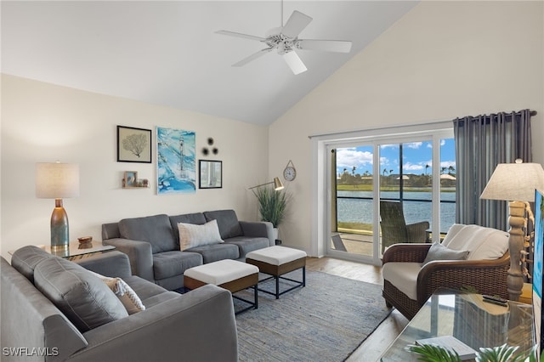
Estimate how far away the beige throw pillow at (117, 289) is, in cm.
166.9
